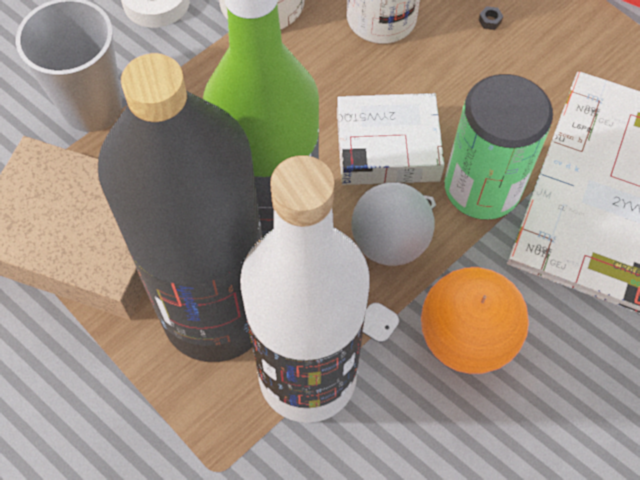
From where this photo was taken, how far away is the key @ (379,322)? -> approximately 0.711 m
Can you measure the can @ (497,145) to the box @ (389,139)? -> approximately 0.129 m
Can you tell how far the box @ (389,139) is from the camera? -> approximately 0.757 m
